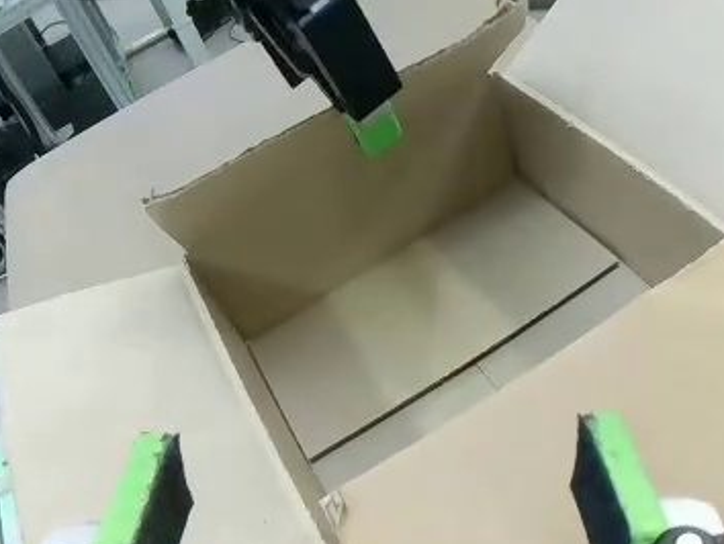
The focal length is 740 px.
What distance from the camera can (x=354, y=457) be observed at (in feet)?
1.47

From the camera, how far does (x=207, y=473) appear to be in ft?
1.13

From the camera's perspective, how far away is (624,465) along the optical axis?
0.12m

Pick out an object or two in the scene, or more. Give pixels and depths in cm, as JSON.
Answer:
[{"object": "box", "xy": [446, 297], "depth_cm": 50.6}]

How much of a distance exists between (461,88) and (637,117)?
12.5 centimetres

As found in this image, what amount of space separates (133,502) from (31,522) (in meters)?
0.24

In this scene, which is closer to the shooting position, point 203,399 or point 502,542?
point 502,542

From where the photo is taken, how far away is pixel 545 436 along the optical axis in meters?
0.28

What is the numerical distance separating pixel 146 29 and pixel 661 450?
2941mm

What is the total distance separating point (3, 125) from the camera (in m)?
2.25

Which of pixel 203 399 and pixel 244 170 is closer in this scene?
pixel 203 399

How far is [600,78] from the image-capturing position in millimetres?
433

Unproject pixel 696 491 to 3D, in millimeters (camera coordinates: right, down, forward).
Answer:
(128, 85, 256)

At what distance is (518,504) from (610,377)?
6.1 cm

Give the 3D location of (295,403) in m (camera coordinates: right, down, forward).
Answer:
(-0.044, 0.088, 0.484)

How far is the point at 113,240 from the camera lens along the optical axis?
67.5 cm

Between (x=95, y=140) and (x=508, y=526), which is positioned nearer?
(x=508, y=526)

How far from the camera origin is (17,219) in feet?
2.49
